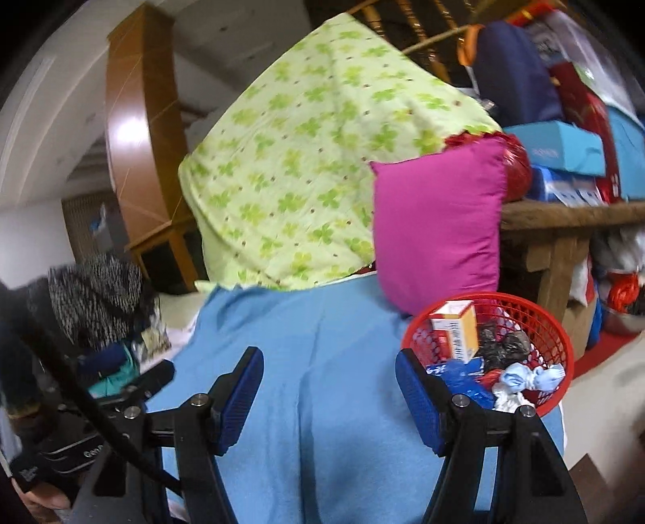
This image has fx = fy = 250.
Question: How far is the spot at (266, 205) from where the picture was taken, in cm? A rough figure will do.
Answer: 113

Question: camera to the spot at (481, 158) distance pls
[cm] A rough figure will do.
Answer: 28

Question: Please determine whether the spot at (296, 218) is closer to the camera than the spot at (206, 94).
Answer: Yes

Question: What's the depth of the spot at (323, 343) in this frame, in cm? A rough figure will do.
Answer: 57

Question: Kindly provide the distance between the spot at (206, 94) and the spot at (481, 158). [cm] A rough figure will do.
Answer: 382

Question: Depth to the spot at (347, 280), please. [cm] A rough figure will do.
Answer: 93

